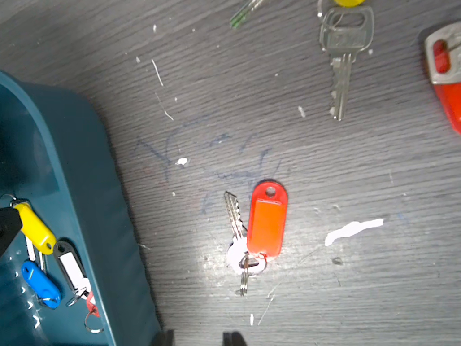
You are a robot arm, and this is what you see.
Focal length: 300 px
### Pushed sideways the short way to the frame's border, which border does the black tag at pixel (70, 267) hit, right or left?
left

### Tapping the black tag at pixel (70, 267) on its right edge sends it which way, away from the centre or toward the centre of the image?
away from the centre

